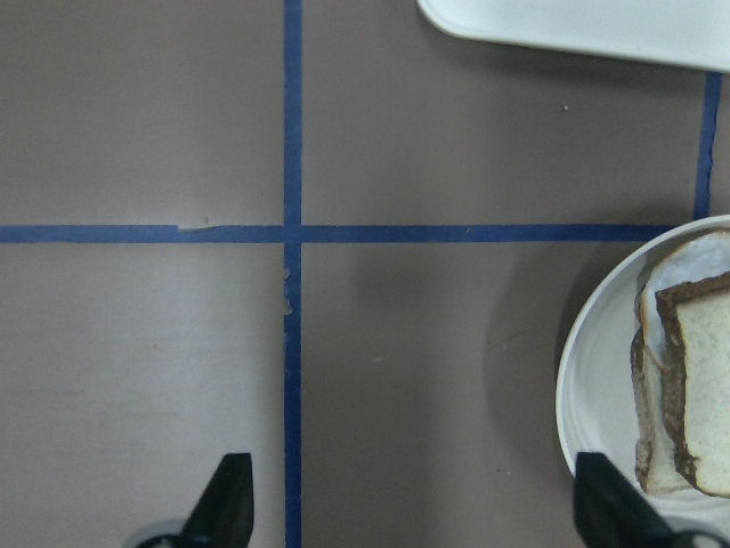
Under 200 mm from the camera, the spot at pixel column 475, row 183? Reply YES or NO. NO
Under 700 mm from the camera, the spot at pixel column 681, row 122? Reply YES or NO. YES
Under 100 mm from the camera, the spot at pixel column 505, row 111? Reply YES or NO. NO
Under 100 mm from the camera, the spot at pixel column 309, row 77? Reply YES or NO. NO
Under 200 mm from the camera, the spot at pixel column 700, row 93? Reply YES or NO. NO
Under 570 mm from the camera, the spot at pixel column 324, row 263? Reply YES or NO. YES
